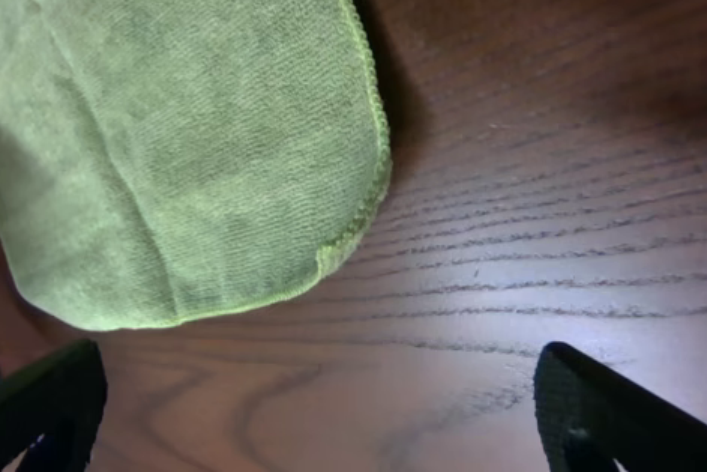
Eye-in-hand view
Q1. Would moving the gripper 0.3m in its pointing direction leave it still before the green cloth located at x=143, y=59?
[A] Yes
[B] No
A1. B

Q2. Where's the green cloth relative to the claw, left or right?
[A] right
[B] left
A2. B

